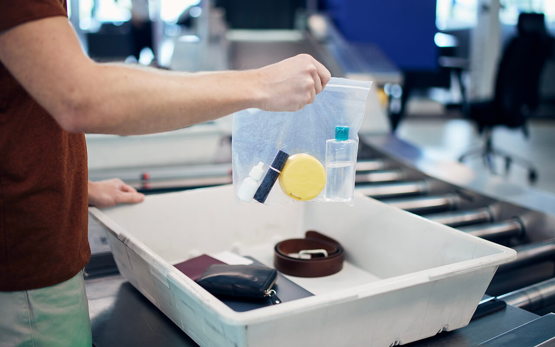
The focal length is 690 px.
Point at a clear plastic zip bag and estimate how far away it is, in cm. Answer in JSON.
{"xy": [300, 148], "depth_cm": 110.5}
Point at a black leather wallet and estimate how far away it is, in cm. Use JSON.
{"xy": [240, 281], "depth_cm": 109.7}
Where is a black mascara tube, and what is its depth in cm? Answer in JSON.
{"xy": [271, 176], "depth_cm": 107.0}
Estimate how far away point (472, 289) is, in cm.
104.3
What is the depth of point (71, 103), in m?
0.803
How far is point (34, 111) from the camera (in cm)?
88.1
